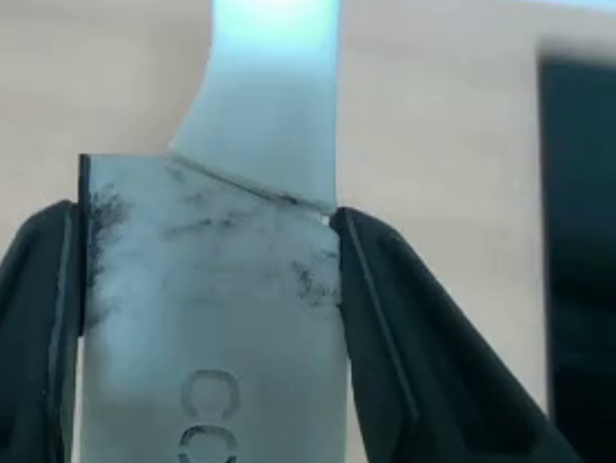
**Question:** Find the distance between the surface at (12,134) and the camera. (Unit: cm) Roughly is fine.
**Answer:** 50 cm.

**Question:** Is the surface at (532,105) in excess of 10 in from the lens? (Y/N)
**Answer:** Y.

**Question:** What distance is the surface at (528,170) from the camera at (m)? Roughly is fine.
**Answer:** 0.55 m.

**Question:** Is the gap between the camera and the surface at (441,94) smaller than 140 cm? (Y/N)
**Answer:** Y.

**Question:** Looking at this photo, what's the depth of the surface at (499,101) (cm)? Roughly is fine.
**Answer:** 58 cm.

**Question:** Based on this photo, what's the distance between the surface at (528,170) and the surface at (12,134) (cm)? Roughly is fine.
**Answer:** 36 cm.

